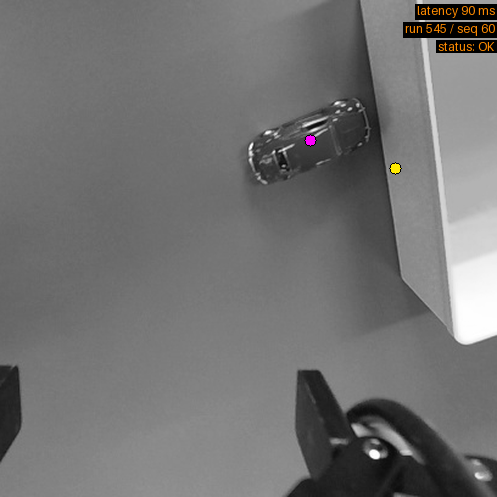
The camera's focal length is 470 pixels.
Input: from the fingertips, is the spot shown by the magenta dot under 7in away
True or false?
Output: false
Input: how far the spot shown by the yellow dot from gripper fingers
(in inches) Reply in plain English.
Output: The spot shown by the yellow dot is located 13.0in from the end effector's fingertips.
